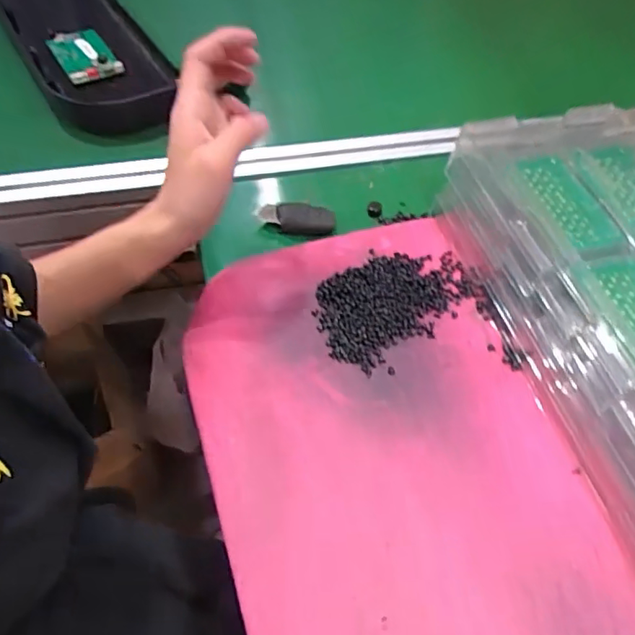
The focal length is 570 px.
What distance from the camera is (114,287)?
442mm

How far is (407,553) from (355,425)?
3.70 inches

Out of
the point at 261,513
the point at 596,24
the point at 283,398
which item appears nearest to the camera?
the point at 261,513

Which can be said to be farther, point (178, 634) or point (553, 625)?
point (178, 634)

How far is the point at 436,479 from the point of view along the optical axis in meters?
0.390

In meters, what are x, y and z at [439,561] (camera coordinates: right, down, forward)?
(0.077, 0.154, 0.359)

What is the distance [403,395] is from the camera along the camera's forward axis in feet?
1.420

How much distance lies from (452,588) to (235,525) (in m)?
0.141

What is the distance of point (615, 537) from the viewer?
371 mm

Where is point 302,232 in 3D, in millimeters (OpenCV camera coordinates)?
(-14, -79, 533)

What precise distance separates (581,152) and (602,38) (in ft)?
3.024

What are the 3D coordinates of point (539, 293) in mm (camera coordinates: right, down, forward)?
(168, -18, 430)

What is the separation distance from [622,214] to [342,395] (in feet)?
0.883

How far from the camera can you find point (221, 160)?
385mm

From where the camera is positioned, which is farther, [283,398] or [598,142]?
[598,142]

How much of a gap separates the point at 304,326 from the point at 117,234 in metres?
0.160

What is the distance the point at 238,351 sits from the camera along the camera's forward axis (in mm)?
449

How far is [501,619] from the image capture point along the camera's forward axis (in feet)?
1.124

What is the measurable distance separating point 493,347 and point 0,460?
13.95 inches

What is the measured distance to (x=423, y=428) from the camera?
1.362 ft

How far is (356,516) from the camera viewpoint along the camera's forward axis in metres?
0.373

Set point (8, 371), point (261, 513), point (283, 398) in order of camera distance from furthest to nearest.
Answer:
point (283, 398), point (261, 513), point (8, 371)

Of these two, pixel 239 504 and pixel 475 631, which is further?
pixel 239 504
